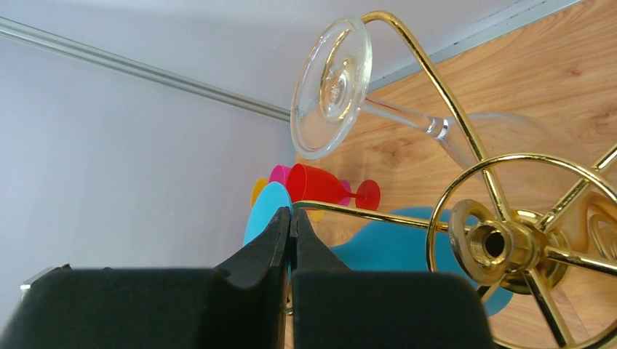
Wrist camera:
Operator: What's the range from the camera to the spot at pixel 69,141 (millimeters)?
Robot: 735mm
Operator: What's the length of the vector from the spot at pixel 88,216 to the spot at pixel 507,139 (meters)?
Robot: 0.872m
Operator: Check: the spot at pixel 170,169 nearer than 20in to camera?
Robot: no
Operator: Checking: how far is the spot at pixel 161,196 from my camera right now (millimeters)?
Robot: 828mm
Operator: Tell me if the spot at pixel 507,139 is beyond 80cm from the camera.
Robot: no
